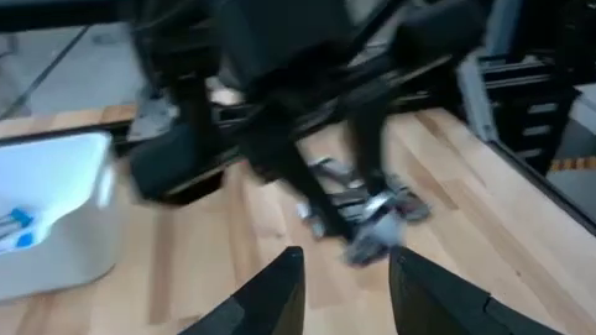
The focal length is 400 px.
how far between the spot at pixel (14,215) and the spot at pixel (482,319)
Report lengths in millimeters. Format: JSON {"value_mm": 483}
For this image, determine the depth of the spot at pixel (92,94). Report lengths in millimeters. Format: JSON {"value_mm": 2888}
How far does the camera sit from the spot at pixel (553,186) (millimeters)? Format: JSON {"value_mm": 418}
distance from the spot at pixel (553,186) to the spot at pixel (92,94) (millimeters)? Format: JSON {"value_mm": 3056}
Please tell me the depth of the spot at pixel (482,319) as seen from the camera. Report lengths in millimeters. Format: JSON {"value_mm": 63}
